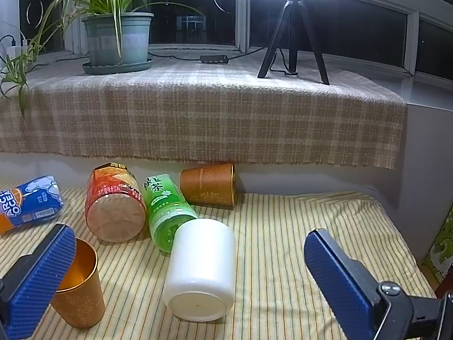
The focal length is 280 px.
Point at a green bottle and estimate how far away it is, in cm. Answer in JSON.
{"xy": [169, 211], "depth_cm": 33.2}
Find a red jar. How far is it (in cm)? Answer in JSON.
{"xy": [113, 204], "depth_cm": 33.8}
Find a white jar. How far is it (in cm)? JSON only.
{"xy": [201, 267], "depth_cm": 24.4}
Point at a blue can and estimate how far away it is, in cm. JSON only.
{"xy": [23, 202], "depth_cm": 36.0}
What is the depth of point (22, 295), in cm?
6.3
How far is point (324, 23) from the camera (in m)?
1.040
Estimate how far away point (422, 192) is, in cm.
45.0
